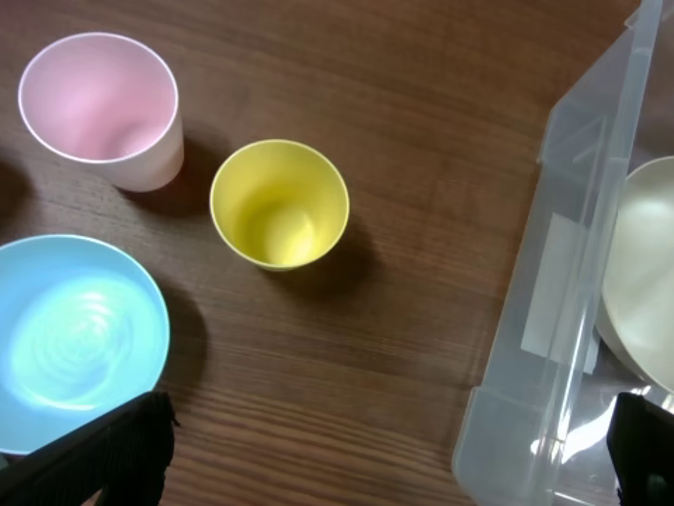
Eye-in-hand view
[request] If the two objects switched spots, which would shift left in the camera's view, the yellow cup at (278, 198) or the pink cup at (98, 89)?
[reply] The yellow cup
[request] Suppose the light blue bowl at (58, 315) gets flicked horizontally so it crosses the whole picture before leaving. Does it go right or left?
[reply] Right
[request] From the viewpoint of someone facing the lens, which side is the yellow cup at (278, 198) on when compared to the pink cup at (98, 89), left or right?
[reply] Left
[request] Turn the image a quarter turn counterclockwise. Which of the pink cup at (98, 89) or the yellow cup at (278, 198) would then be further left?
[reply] The pink cup
